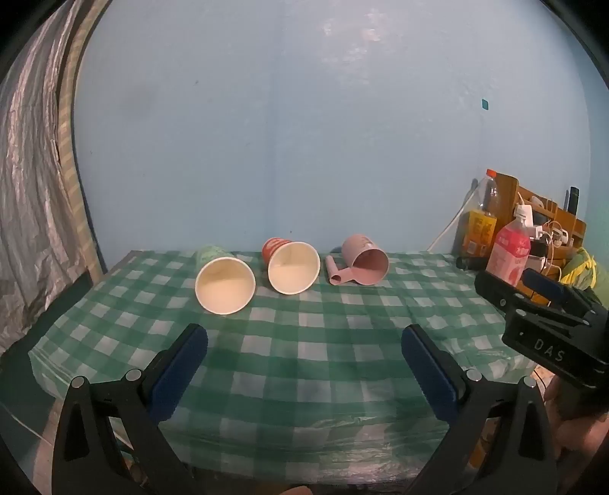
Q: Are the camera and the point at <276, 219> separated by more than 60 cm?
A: no
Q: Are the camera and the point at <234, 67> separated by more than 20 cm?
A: yes
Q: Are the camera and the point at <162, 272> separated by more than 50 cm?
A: no
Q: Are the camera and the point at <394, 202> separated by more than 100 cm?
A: no
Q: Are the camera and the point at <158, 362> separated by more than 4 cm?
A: yes
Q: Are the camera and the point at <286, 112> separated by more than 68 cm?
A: no
